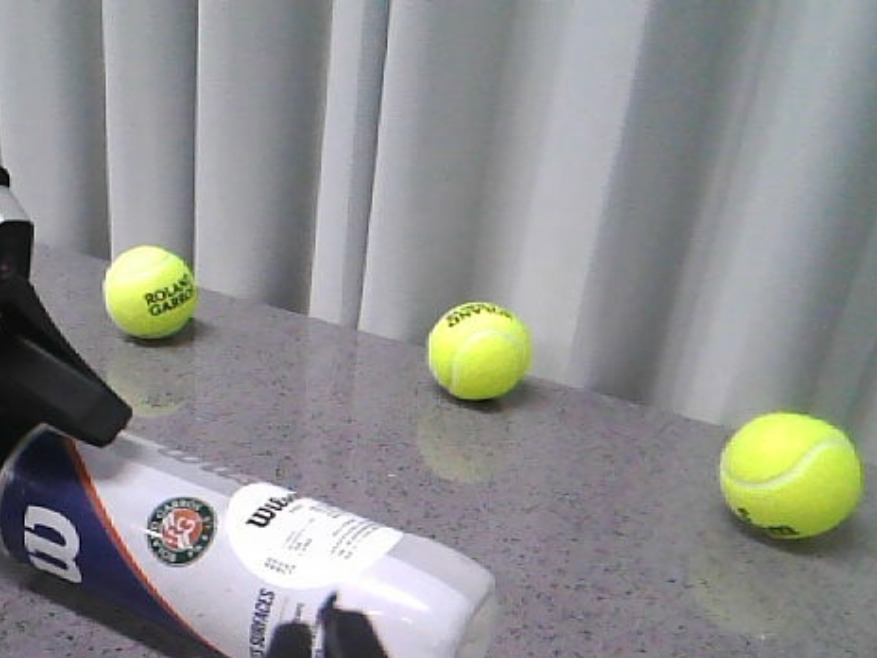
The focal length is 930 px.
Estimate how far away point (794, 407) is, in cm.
62.4
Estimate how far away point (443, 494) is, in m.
0.527
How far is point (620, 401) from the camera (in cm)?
65.6
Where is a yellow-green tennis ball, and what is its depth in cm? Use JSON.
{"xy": [789, 467], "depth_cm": 48.1}
